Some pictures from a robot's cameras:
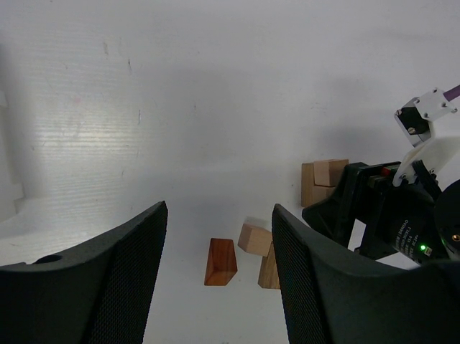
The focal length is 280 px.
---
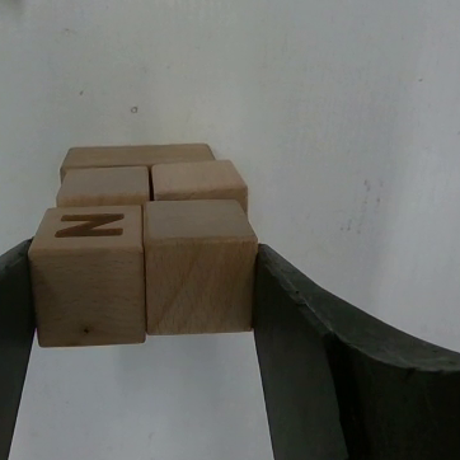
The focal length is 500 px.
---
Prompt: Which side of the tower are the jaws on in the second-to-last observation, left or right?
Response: Left.

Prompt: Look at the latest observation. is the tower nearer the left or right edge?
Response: Left.

